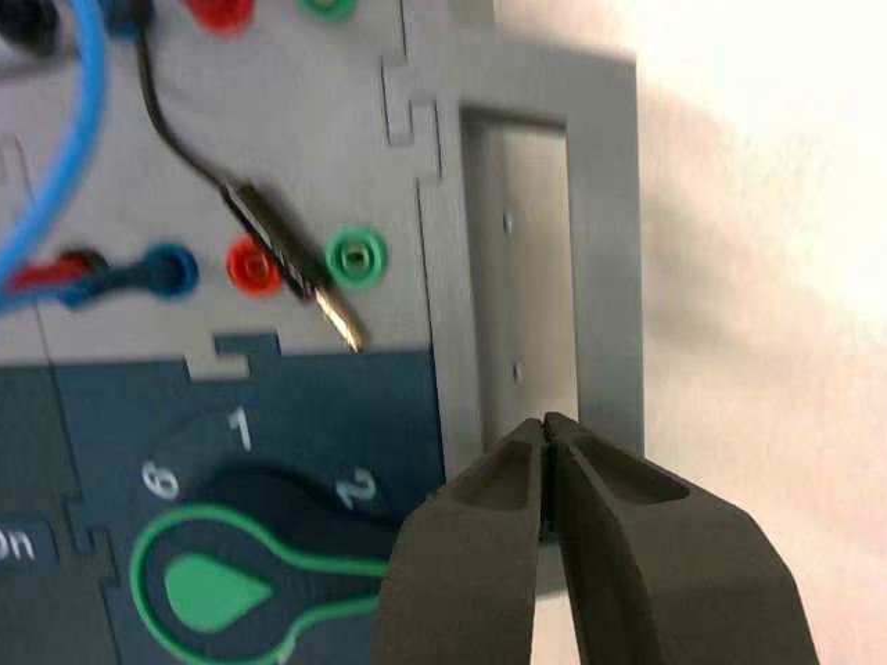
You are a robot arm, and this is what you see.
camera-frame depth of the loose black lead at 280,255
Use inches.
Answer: 5 in or so.
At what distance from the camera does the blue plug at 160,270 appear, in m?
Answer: I'd estimate 0.14 m.
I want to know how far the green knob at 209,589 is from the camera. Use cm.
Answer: That's 13 cm.
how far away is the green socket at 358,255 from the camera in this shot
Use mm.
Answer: 136 mm or so.
